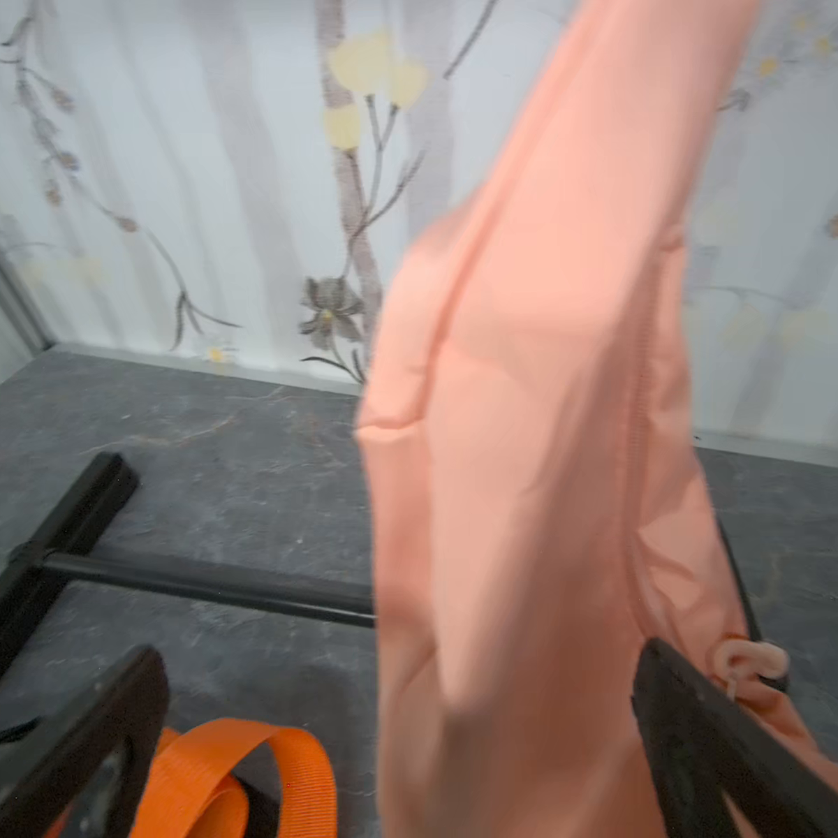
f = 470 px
* **the orange strap in-plane gripper correction:** 9.7 cm left, then 17.4 cm down.
* **the orange strap range from camera:** 22.7 cm.
